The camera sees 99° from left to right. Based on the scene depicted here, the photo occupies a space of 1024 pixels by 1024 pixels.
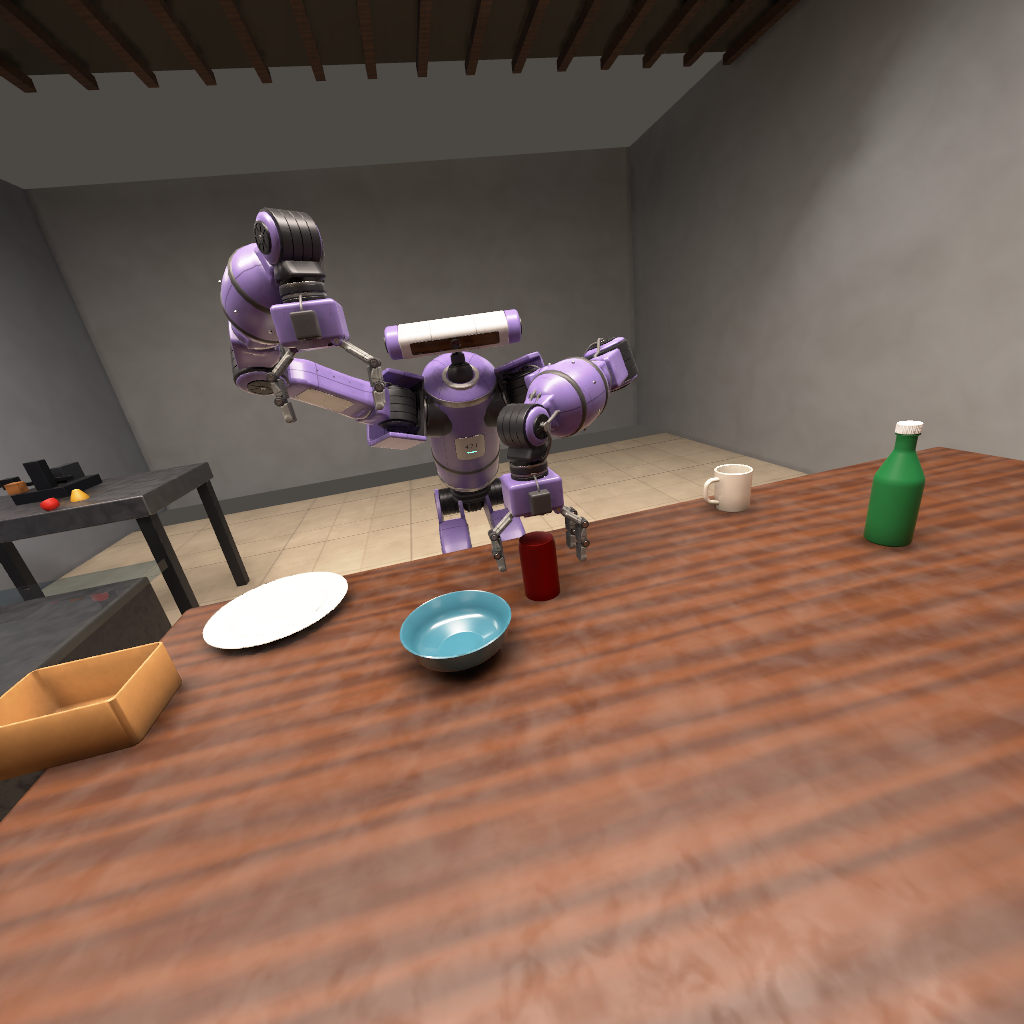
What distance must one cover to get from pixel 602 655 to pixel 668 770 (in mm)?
187

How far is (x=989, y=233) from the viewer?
6.719ft

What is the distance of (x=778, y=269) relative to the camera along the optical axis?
319.8 cm

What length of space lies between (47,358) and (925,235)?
6221 mm

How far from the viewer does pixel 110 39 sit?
220.5cm

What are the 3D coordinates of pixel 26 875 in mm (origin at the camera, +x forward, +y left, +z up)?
(441, 491, -368)

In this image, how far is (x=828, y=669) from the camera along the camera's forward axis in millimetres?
550

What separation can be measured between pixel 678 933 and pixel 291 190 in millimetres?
5603

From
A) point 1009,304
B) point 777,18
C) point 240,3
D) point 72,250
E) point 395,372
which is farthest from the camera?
point 72,250

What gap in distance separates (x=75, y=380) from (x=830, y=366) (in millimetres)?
6151

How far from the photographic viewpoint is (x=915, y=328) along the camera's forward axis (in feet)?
7.944

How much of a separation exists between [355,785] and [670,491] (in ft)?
10.545

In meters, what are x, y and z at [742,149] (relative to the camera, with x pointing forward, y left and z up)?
(3.293, -1.742, 2.740)

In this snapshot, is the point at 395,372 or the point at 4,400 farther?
the point at 4,400

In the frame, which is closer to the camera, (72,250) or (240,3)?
(240,3)

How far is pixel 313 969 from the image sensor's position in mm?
341

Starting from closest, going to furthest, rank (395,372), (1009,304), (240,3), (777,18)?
(395,372) < (1009,304) < (240,3) < (777,18)

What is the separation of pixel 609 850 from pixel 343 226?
17.632 feet

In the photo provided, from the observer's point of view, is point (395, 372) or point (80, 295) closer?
point (395, 372)

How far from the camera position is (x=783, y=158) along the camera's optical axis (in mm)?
2984

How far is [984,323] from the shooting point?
2131mm

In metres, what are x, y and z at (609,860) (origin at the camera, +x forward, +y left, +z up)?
(0.384, -0.086, -0.307)

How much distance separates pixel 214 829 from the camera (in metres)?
0.460
